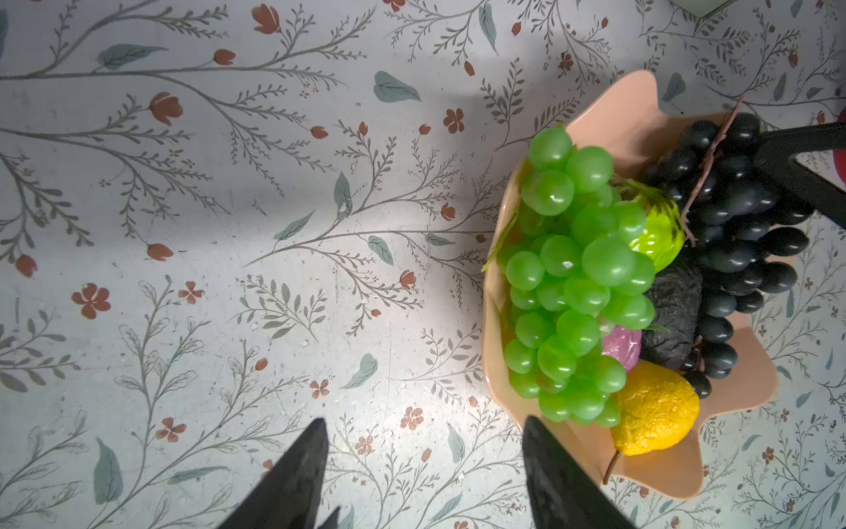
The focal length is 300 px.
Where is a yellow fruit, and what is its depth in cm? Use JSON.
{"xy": [656, 399], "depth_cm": 18.4}
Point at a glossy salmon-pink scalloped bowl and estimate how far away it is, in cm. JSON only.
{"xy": [624, 124], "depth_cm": 19.3}
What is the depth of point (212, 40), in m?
0.169
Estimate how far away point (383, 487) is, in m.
0.210
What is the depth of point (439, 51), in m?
0.205
